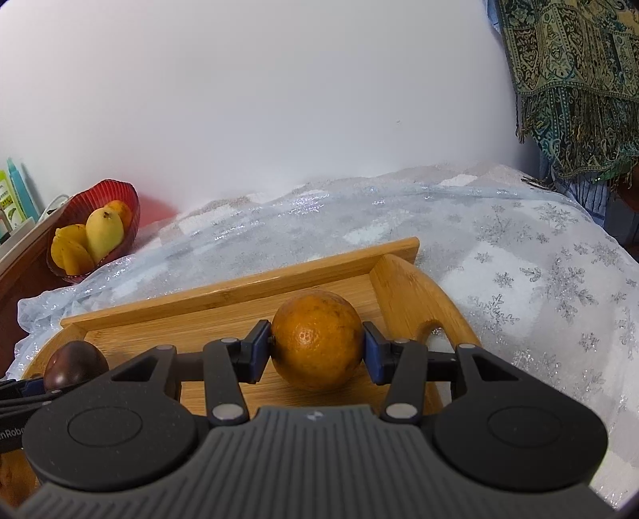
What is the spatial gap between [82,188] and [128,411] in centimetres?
72.0

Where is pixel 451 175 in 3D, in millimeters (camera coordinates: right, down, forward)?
(204, -121, 407)

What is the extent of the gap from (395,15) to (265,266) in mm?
439

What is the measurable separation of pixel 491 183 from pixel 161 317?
0.433m

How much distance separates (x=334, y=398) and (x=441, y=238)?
0.184m

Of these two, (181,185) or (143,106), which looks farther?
(181,185)

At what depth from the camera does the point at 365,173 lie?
0.517 m

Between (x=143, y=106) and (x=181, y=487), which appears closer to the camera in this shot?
(x=181, y=487)

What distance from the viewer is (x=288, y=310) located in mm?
127

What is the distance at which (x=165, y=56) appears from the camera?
0.388m

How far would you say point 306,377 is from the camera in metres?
0.117

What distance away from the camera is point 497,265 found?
0.215 metres

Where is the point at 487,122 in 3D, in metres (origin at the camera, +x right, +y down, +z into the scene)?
(0.316, -0.243, 0.443)

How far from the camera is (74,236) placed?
1.133ft

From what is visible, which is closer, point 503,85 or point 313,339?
point 313,339

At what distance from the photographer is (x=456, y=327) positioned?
13.3cm

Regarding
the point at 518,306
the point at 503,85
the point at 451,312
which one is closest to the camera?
the point at 451,312

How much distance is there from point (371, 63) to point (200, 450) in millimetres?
513

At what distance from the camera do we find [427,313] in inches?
6.05

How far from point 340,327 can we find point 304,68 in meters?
0.445

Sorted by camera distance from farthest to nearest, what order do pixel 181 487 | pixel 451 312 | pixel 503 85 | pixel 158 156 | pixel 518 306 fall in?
1. pixel 158 156
2. pixel 503 85
3. pixel 518 306
4. pixel 451 312
5. pixel 181 487

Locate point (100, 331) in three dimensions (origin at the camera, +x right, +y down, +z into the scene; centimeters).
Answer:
(-22.4, 8.0, 24.1)

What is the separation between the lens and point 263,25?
0.369 metres
